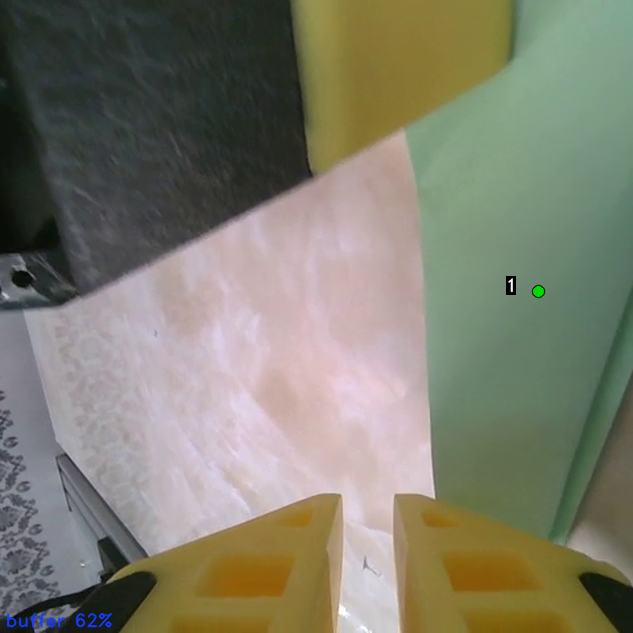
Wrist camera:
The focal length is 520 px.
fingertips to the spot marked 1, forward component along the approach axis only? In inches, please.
0.5 inches.
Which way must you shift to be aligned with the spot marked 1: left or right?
Right.
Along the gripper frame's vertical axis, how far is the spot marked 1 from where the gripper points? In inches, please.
Up 1.5 inches.
